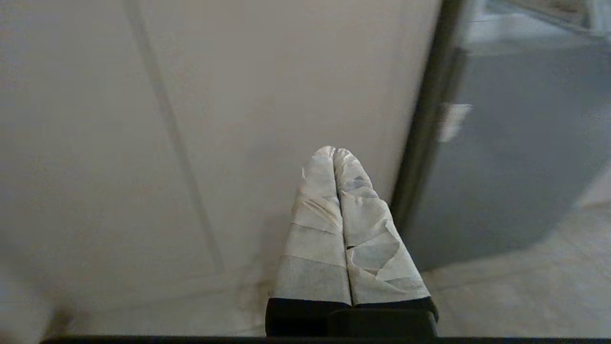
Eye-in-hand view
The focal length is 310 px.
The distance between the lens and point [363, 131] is 80 cm.
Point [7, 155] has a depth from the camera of 65 cm.
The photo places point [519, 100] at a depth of 71 cm.
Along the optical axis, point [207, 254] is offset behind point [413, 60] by 32 cm.
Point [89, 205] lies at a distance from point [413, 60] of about 86 cm.
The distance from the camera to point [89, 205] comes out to 78 cm.
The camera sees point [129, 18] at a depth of 53 cm.
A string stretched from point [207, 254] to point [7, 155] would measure 56 cm.
